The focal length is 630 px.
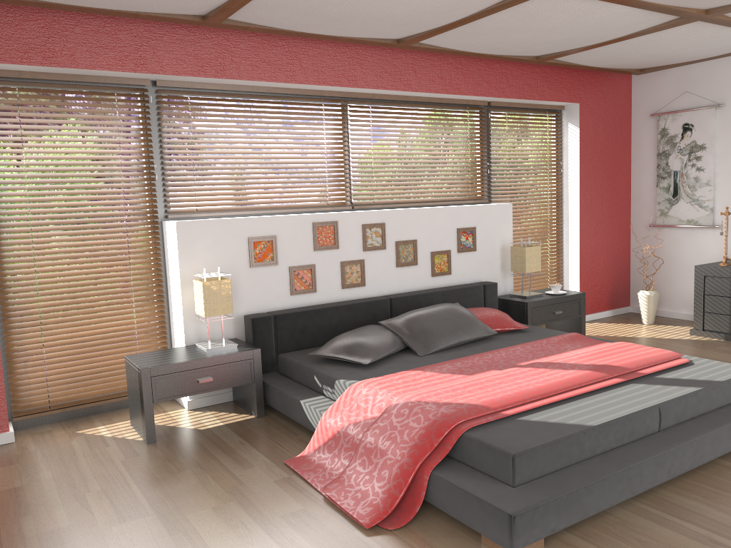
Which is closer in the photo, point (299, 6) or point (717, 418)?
point (717, 418)

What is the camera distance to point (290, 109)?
4556 mm

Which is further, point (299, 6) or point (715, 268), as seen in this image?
point (715, 268)

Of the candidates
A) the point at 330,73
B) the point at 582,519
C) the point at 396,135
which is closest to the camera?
the point at 582,519

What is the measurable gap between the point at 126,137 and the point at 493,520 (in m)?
3.19

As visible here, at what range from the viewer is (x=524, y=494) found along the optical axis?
7.61 ft

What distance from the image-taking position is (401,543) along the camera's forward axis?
7.80 feet

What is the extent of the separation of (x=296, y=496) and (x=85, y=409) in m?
1.91

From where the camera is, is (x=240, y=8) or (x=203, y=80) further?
(x=203, y=80)

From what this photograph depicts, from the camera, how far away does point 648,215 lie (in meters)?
6.35

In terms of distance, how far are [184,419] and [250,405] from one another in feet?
1.32

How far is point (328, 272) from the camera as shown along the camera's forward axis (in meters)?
4.52

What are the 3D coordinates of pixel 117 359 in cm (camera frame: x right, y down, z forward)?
(-159, 55, 407)

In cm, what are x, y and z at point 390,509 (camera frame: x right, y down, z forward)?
(10, 93, 251)

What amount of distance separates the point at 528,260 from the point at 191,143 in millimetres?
2786

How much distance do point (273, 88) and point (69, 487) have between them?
9.35ft

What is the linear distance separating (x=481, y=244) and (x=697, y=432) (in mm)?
2692

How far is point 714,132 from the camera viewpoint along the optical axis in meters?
5.71

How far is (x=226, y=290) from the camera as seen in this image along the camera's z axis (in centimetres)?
381

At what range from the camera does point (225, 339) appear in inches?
158

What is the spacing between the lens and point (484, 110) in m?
5.55

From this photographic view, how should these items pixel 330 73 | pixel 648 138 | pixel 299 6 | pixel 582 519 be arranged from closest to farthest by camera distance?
pixel 582 519 < pixel 299 6 < pixel 330 73 < pixel 648 138

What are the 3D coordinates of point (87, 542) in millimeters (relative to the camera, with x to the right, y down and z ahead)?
(-1087, 1051, 2475)
